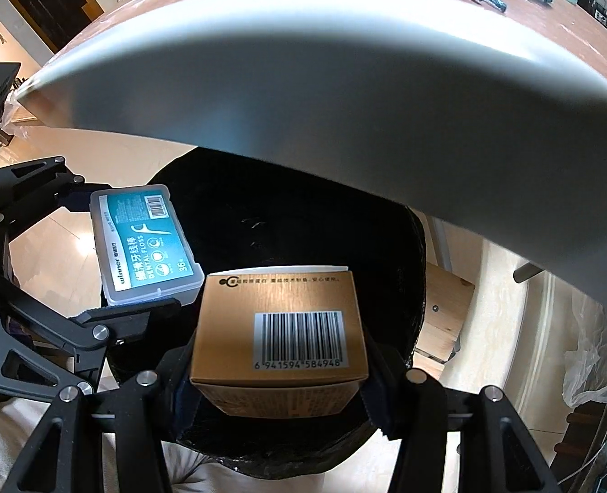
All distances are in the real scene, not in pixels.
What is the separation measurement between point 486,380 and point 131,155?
5.722 feet

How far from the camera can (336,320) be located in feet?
0.28

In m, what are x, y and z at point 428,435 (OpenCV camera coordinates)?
(0.032, 0.045, 0.051)

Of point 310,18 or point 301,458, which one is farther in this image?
point 301,458

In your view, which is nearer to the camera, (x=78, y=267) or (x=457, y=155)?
(x=457, y=155)

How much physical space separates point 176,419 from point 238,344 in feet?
0.10

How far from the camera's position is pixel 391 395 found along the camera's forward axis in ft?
0.23

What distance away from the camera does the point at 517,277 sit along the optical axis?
2.347 ft

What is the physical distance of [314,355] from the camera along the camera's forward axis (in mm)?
78

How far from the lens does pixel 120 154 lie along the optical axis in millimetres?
1192

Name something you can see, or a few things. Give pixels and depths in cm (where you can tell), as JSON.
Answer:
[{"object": "gold carton", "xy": [277, 337], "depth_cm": 8.1}, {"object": "floss box", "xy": [143, 241]}]

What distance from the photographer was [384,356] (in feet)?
0.29

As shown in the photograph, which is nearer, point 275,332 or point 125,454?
point 125,454

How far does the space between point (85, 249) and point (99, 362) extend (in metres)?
1.33

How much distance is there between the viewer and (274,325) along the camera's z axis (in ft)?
0.27

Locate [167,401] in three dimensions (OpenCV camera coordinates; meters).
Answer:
(-0.038, 0.044, 0.064)

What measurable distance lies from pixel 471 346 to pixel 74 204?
0.90m

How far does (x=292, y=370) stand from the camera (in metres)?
0.07
